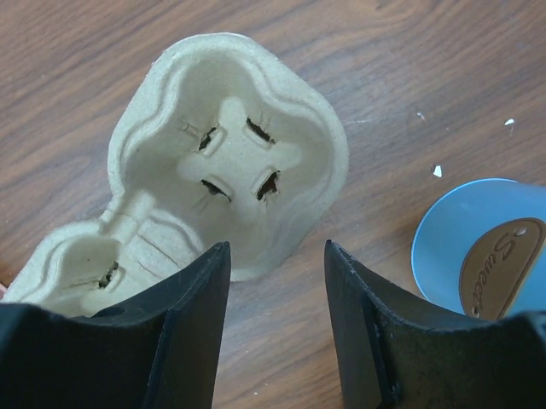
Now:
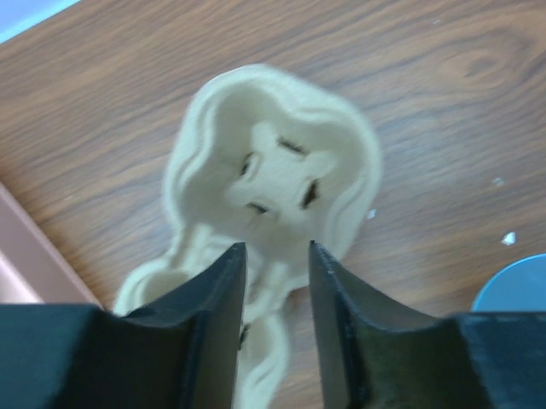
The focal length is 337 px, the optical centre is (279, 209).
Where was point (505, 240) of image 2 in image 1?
[434, 174]
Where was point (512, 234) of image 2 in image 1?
[439, 167]
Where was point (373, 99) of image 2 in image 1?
[286, 43]
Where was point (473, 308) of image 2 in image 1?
[413, 244]
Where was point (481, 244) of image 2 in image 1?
[413, 180]
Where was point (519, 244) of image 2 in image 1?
[447, 176]
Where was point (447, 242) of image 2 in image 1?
[380, 183]
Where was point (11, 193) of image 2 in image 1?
out of view
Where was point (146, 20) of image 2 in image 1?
out of view
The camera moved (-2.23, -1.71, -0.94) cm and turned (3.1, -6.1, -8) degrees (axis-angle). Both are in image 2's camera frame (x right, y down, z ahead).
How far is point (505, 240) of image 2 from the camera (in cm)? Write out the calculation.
Match in image 1: (434, 174)
Lens distortion: small
Without the rotation = (434, 174) rotated by (-3.1, 6.1, 8) degrees = (482, 216)
Shift in y = 216 - 240 = -24 px
Pixels from centre = 216 - 209 = 7 px
Depth = (focal length * move down - pixels from centre * move ahead) / shift = (337 * (-1.71) - 7 * (-0.94)) / (-24) = (-576.27 - (-6.58)) / (-24) = -569.69 / (-24) = 23.7 cm
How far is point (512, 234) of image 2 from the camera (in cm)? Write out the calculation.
Match in image 1: (439, 167)
Lens distortion: small
Without the rotation = (439, 167) rotated by (-3.1, 6.1, 8) degrees = (488, 210)
Shift in x = 488 - 512 = -24 px
Pixels from centre = 488 - 279 = 209 px
Depth = (focal length * move right - pixels from centre * move ahead) / shift = (337 * (-2.23) - 209 * (-0.94)) / (-24) = (-751.51 - (-196.46)) / (-24) = -555.05 / (-24) = 23.1 cm
